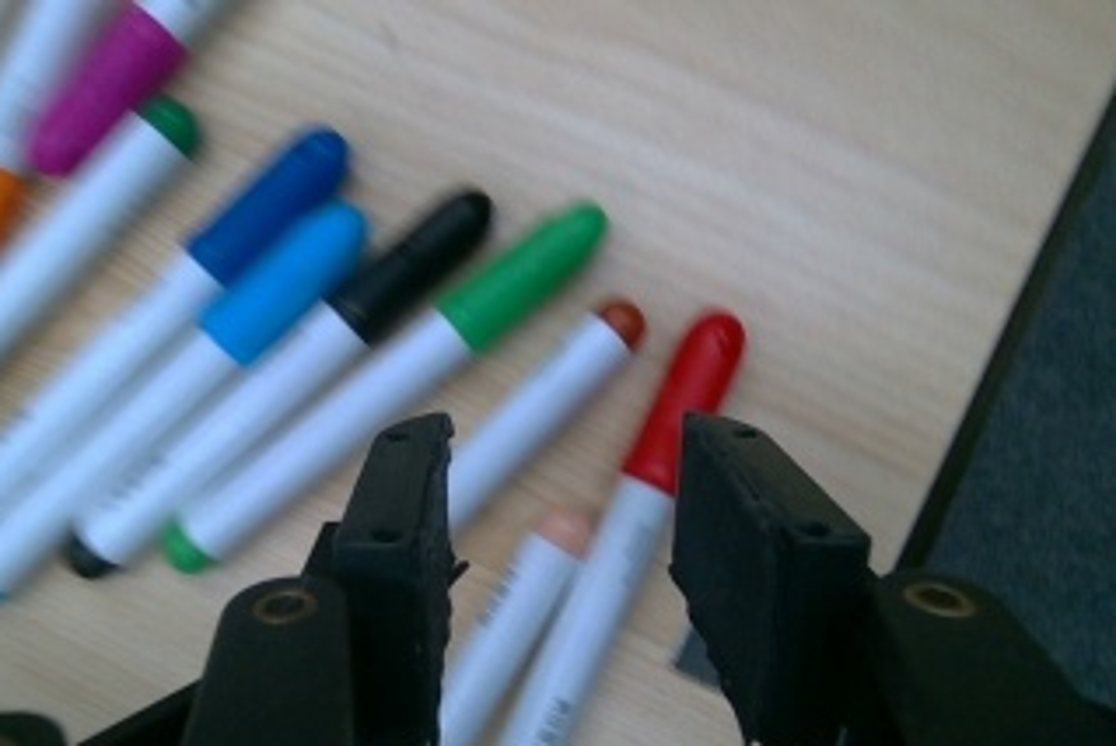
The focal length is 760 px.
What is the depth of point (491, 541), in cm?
19.7
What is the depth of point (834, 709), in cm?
7.4
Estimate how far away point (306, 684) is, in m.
0.060
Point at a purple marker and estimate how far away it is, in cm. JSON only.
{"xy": [141, 47], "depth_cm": 18.8}
